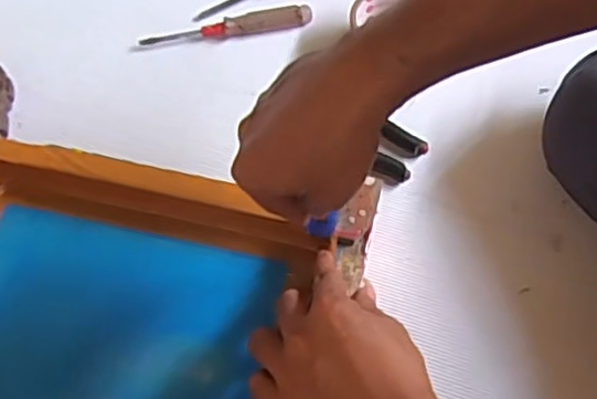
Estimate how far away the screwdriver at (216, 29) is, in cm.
70.4
